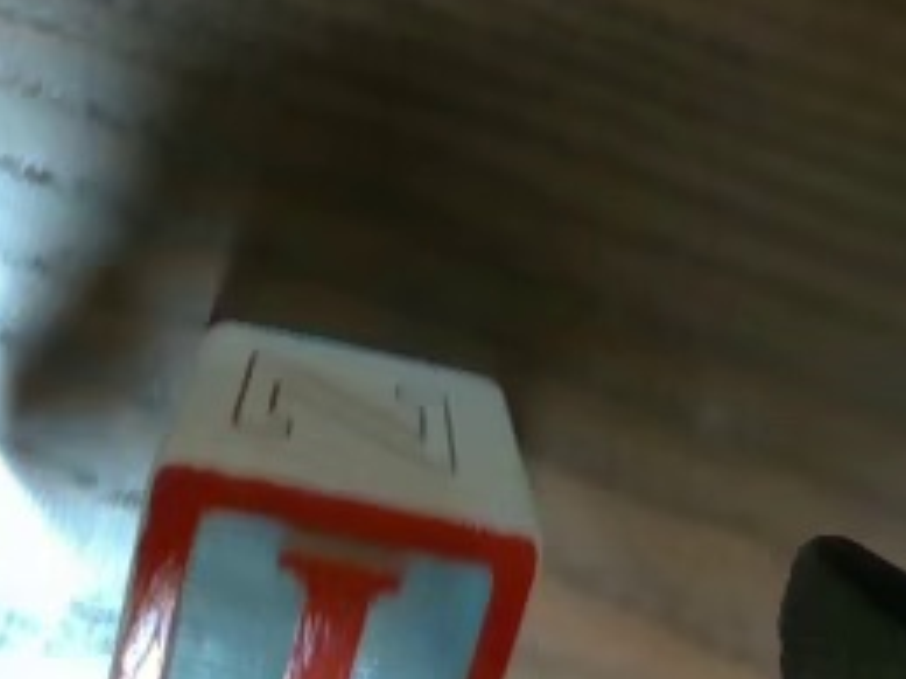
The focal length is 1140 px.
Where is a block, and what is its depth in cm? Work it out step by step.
Location: (341, 526)
Endpoints: (137, 545), (516, 630)
Span in pixels = √((516 − 137)² + (630 − 545)²) = 388 px
True span ≈ 2.9 cm
Distance from the camera = focal length × true span / span in pixels = 1140 × 2.9 / 388 = 8.5 cm
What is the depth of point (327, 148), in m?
0.109
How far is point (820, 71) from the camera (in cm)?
10.5
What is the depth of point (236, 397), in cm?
9.7
